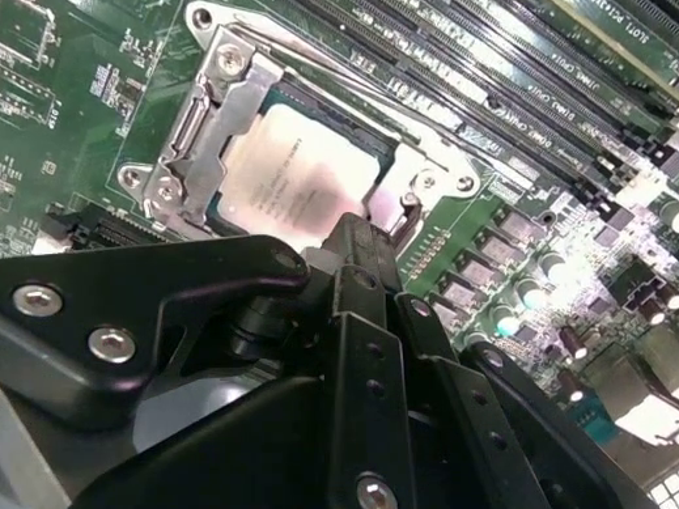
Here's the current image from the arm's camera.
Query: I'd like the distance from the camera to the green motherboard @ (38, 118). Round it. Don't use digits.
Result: sixteen centimetres
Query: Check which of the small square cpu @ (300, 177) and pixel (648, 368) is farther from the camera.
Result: pixel (648, 368)
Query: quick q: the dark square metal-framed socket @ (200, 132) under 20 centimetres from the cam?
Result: yes
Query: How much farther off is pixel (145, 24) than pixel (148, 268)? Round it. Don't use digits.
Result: six centimetres
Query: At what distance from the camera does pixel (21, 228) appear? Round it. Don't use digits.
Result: eighteen centimetres
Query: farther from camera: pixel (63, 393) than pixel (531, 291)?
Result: no
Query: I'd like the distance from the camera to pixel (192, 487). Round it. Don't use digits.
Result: six centimetres
